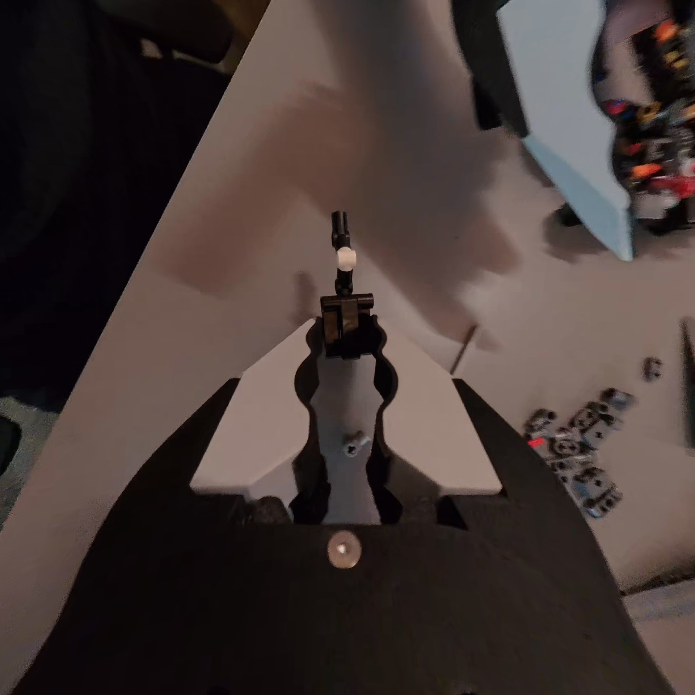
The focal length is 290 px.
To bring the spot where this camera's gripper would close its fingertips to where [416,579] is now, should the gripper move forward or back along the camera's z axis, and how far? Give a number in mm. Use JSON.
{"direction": "back", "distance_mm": 106}

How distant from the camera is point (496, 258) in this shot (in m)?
0.192

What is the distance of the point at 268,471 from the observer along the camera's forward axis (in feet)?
0.214

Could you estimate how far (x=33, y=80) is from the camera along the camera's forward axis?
157mm

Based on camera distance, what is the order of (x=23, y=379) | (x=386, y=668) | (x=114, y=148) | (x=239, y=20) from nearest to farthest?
(x=386, y=668)
(x=114, y=148)
(x=23, y=379)
(x=239, y=20)

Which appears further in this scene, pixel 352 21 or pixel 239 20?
pixel 239 20

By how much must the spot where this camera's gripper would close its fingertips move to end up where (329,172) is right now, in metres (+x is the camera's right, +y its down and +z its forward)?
(-0.012, -0.098, 0.036)

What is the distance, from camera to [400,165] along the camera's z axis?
19.4 cm

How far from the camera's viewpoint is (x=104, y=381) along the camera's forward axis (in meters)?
0.158

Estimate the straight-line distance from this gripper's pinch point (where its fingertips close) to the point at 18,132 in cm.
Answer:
20.0

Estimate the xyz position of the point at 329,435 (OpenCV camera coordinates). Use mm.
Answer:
(-10, 50, 167)

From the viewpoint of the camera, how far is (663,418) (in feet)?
0.616

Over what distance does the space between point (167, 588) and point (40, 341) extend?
0.871 feet

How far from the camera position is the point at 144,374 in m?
0.161

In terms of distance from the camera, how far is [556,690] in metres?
0.037

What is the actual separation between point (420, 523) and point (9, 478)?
48.42 inches

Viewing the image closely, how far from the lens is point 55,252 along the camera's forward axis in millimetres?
183

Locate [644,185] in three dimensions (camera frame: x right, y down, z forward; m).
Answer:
(0.174, -0.095, 0.171)

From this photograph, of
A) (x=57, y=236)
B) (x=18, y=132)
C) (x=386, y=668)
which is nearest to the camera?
(x=386, y=668)

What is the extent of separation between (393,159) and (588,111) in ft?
0.380

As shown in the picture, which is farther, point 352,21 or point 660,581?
point 352,21

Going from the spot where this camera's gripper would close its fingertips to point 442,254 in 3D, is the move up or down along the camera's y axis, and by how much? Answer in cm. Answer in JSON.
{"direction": "up", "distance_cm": 4.5}

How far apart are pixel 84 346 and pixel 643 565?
42.1cm

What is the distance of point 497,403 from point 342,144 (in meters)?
0.193

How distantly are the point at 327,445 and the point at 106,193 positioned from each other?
0.733ft

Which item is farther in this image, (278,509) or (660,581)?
(660,581)

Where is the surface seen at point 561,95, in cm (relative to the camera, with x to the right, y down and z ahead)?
(7.5, -8.8, 10.2)
